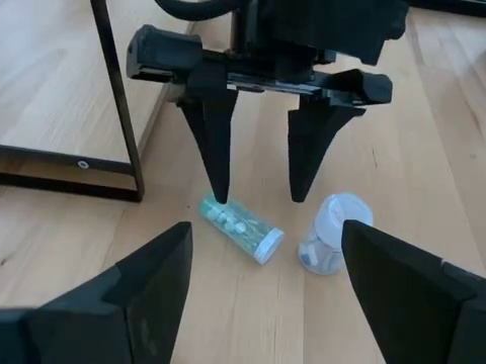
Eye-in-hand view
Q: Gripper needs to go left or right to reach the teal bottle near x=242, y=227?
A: left
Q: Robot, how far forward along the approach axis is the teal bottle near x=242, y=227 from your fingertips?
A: 11.4 cm
